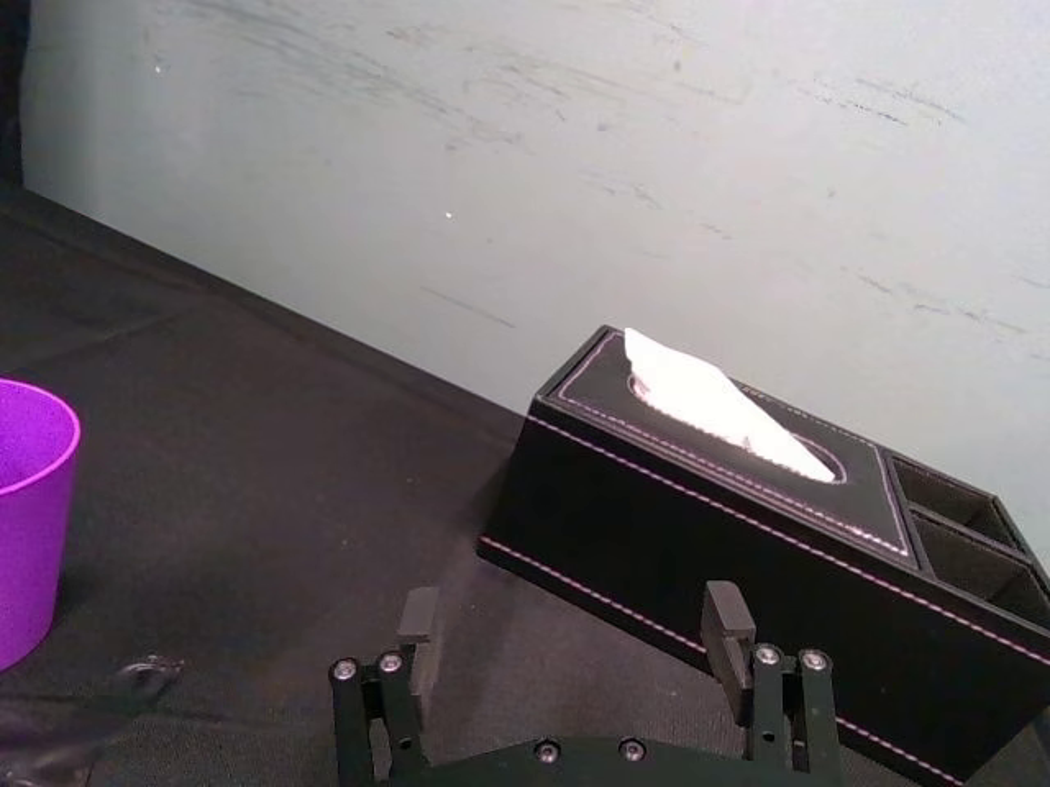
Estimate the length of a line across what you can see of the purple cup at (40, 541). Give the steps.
True size ≈ 8.5 cm
Edges: (40, 389), (40, 641)
Size in pixels = 641 - 389 = 252 px
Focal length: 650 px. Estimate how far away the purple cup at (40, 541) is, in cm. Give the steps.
Depth = focal length · true size / size in pixels = 650 · 8.5 / 252 = 21.9 cm
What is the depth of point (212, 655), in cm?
23.4
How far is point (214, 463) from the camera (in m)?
0.319
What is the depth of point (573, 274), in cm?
66.8
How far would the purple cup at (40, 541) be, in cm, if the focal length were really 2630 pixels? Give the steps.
Depth = focal length · true size / size in pixels = 2630 · 8.5 / 252 = 88.7 cm
